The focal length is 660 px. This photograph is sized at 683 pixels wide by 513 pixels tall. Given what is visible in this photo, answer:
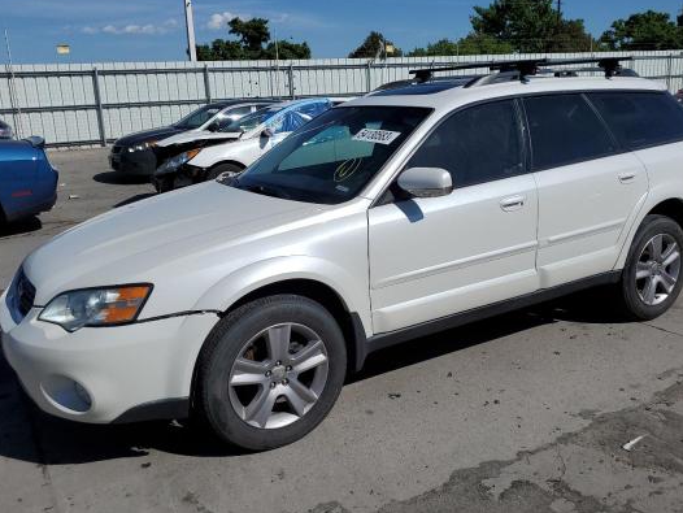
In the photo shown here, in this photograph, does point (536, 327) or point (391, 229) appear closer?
point (391, 229)

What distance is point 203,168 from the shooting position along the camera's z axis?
9422mm

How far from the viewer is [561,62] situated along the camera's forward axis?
167 inches

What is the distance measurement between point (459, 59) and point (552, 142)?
22466mm

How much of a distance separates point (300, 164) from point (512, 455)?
2.07 meters

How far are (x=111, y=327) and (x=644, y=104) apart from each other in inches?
149

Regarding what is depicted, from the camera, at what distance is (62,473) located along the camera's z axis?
313 centimetres

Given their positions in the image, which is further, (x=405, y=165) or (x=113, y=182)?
(x=113, y=182)

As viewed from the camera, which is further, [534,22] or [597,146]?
[534,22]

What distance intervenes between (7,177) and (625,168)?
6706 millimetres

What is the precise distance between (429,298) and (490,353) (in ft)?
2.97

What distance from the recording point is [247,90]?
2194 centimetres

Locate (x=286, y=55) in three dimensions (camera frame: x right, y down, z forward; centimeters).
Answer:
(-492, -1797, 5891)

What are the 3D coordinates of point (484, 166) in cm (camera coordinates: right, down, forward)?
(82, -51, 375)

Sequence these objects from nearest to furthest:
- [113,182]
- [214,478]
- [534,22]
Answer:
1. [214,478]
2. [113,182]
3. [534,22]

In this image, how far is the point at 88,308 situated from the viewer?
2.91 metres

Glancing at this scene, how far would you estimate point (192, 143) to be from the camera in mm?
11729

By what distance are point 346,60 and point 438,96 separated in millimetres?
19991

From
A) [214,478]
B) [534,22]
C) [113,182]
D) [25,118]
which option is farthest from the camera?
[534,22]

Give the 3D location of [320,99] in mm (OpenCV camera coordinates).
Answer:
(-367, -2702, 11352)

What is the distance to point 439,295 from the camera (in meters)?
3.59

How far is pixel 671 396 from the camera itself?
3565 mm

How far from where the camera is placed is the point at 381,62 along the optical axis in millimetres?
22977
